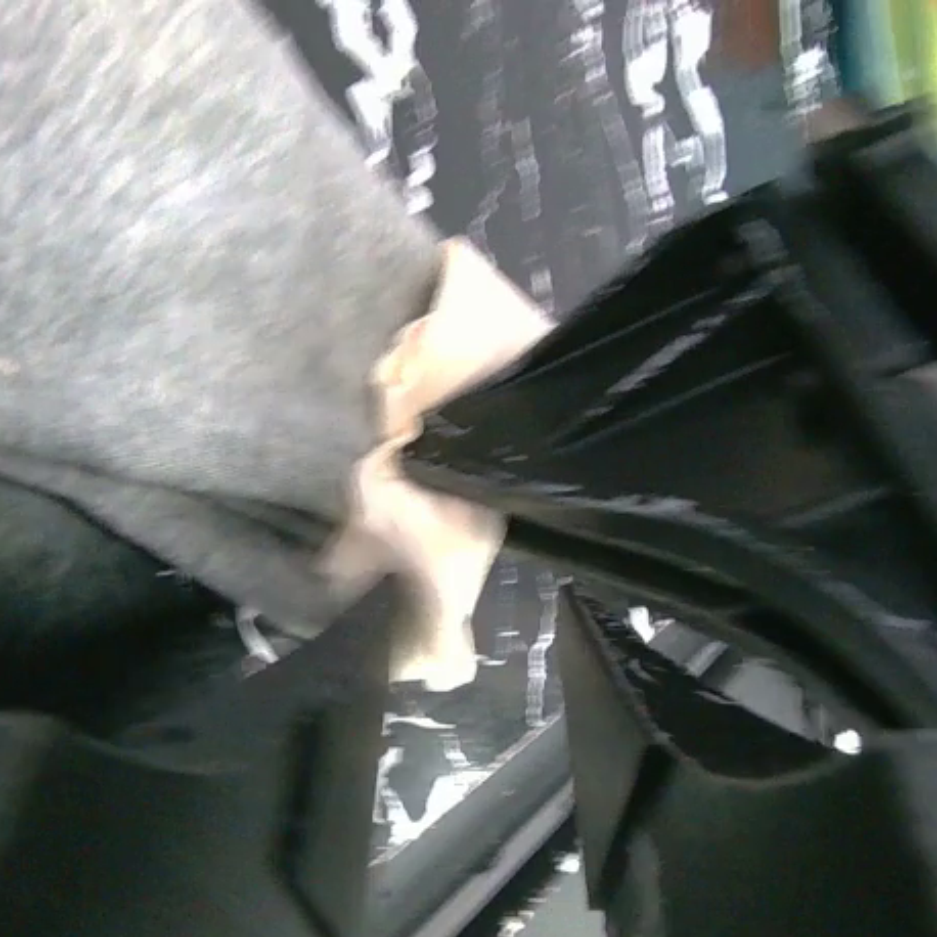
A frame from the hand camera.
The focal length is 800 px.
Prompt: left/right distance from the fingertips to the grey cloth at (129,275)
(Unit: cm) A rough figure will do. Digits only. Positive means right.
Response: -5

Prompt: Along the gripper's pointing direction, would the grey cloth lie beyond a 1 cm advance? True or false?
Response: true

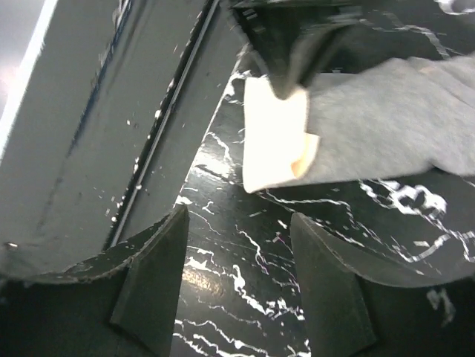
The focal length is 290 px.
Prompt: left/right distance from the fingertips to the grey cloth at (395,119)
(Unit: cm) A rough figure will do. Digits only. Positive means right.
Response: +12

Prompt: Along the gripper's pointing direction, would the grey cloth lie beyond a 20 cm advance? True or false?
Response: false

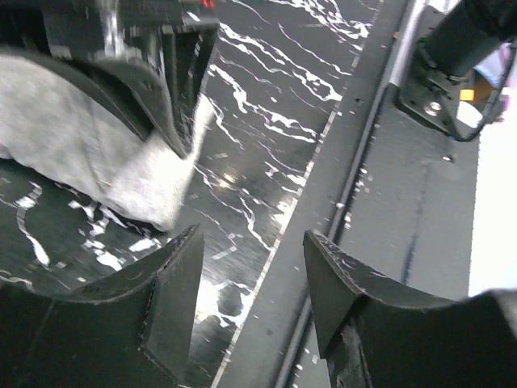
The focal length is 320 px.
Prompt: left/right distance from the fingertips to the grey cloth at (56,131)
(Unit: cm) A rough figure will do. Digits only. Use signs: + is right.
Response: -12

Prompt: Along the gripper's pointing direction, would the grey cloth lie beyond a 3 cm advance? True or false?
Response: true

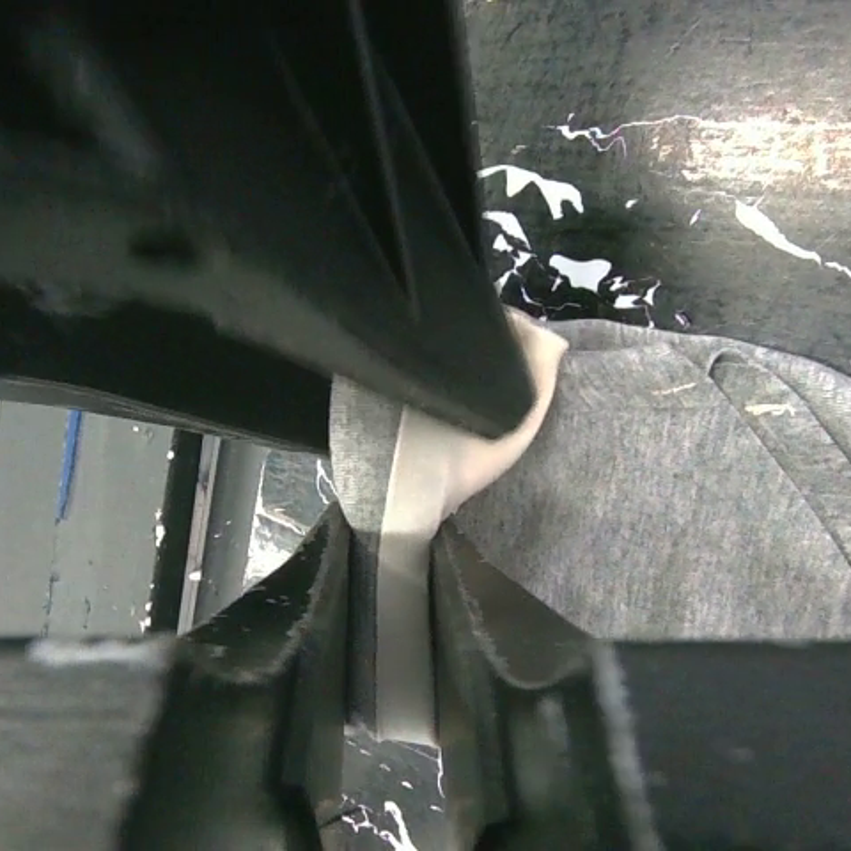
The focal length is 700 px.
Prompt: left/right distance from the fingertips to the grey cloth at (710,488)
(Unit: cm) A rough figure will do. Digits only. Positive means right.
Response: +6

